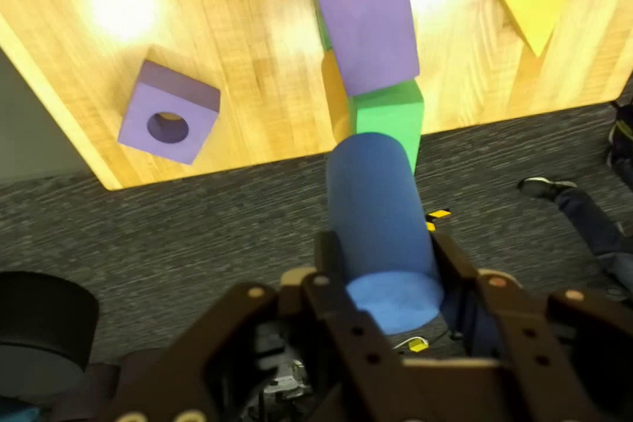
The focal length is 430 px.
Would a 2.6 in slot accommodate the blue cylinder at pixel (378, 204) widthwise?
[A] No
[B] Yes
[B] Yes
What's the overall length of the blue cylinder at pixel (378, 204)?
[A] 7 in
[B] 3 in
[B] 3 in
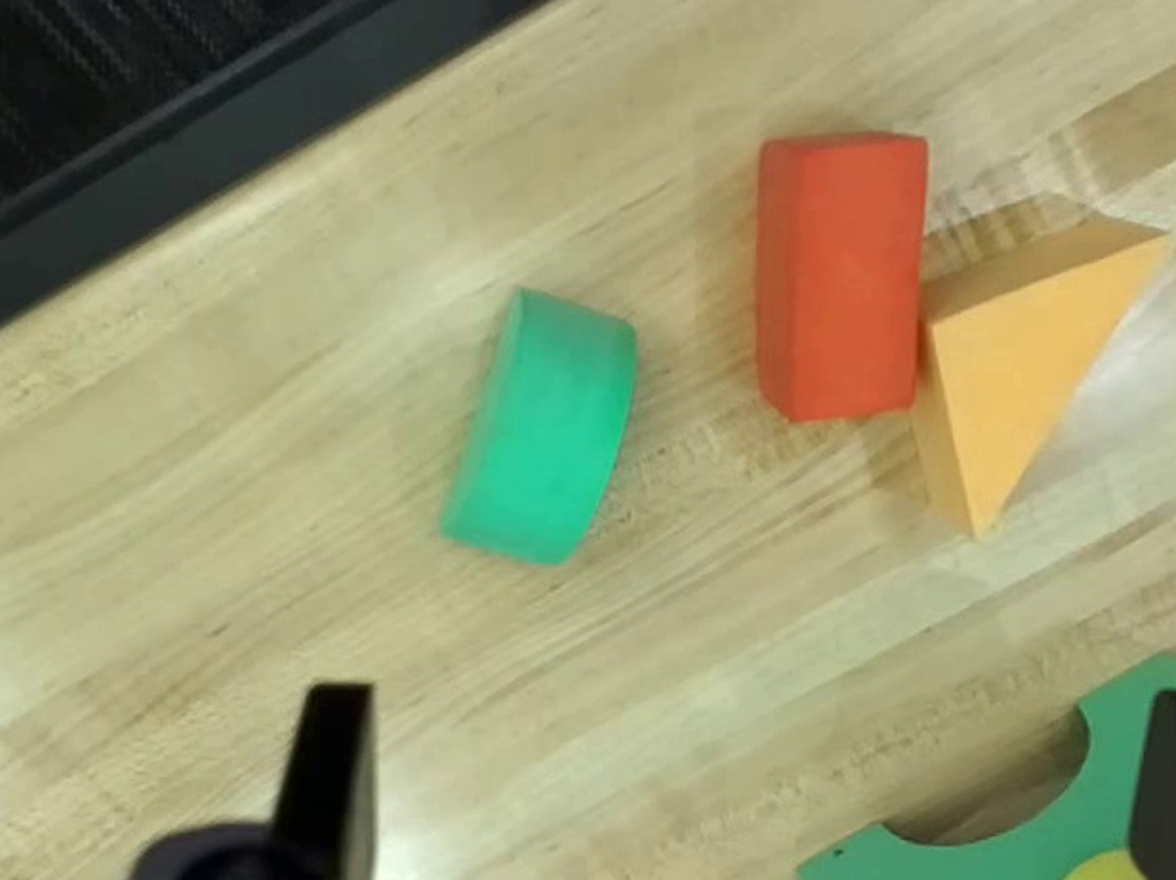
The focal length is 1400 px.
Would a 0.72 in slot accommodate the green half-round at pixel (540, 427) widthwise?
[A] Yes
[B] No
[B] No
What's the overall length of the green half-round at pixel (540, 427)?
[A] 2 in
[B] 3 in
[B] 3 in
